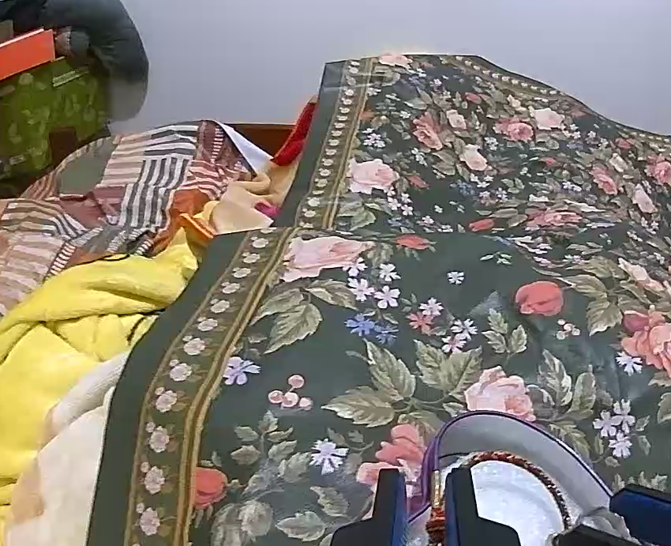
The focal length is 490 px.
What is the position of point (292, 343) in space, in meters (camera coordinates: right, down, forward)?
(-0.021, 0.033, 0.231)

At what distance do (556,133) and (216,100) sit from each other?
116.2 cm

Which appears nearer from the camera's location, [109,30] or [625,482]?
[625,482]

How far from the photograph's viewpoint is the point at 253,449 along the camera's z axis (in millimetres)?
183

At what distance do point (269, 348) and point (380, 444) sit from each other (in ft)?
0.238

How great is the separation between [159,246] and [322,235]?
487mm

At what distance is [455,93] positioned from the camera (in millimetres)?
660

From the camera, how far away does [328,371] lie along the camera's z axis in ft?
0.717

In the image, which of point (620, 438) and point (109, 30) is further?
point (109, 30)

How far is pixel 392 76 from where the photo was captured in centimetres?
63.0

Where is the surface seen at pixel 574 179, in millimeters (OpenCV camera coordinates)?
(309, -135, 586)

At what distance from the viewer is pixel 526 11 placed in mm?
1217

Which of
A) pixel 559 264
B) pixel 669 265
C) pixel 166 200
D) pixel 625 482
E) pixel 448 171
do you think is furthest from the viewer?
pixel 166 200

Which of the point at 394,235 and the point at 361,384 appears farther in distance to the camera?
the point at 394,235

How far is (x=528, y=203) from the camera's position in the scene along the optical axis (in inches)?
20.33

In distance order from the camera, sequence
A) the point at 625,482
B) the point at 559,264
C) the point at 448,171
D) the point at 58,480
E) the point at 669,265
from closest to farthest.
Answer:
the point at 625,482, the point at 58,480, the point at 559,264, the point at 669,265, the point at 448,171

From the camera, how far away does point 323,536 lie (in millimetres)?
159

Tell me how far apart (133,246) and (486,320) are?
0.602m

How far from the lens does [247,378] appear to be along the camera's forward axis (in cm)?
21.4

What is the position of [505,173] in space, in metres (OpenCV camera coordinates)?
(0.207, -0.130, 0.576)

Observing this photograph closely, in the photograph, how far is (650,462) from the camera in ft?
0.598

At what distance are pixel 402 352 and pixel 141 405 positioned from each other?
0.426ft

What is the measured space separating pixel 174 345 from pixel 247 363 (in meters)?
0.047
